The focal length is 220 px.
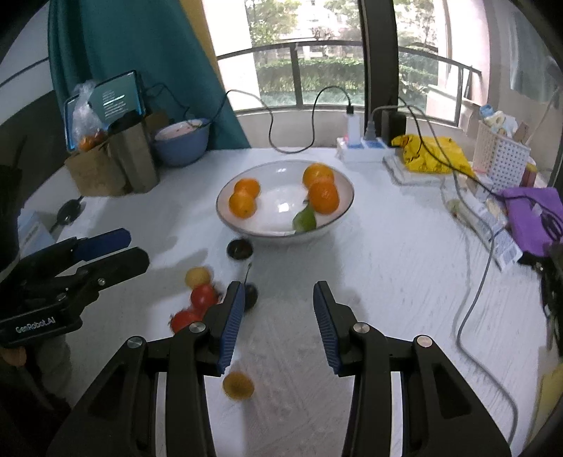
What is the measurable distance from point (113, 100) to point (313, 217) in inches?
23.75

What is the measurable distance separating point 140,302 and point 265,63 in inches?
78.63

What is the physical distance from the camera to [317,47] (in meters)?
1.30

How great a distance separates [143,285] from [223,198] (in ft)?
0.52

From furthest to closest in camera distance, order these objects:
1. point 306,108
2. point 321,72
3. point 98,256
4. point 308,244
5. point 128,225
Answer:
point 306,108 > point 321,72 > point 128,225 > point 308,244 > point 98,256

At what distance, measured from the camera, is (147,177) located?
1.259ft

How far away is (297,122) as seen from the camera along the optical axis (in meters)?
1.73

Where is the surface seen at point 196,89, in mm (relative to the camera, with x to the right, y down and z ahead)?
(-185, -315, 387)

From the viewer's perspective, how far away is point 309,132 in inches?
69.45

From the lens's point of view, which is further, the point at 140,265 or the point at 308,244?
the point at 308,244

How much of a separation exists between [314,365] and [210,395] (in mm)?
90

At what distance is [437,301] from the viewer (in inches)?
6.32

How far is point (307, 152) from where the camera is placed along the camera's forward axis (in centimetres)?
43.0

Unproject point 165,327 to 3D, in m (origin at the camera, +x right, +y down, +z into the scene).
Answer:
(-0.114, 0.100, 0.182)

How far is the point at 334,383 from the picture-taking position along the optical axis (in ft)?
0.43

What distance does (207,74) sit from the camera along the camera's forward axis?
1.118 feet

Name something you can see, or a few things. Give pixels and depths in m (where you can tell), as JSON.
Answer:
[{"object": "white basket", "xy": [500, 155]}, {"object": "dark fruit", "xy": [240, 248], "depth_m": 0.228}, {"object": "power strip", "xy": [362, 148], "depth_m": 0.361}, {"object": "purple pouch", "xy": [535, 214]}, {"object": "white bowl", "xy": [347, 185], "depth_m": 0.274}, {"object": "small orange fruit", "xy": [238, 385], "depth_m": 0.125}]

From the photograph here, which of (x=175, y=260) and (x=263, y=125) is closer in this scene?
(x=175, y=260)
